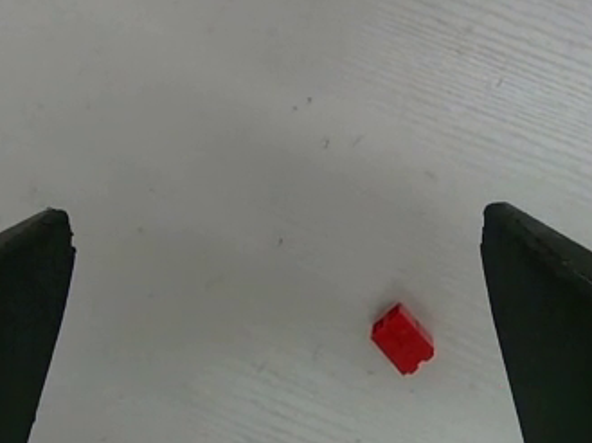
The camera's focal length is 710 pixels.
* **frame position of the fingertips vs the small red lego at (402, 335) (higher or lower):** higher
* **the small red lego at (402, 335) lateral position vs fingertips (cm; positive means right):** 4.4
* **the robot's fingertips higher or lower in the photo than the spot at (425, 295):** higher
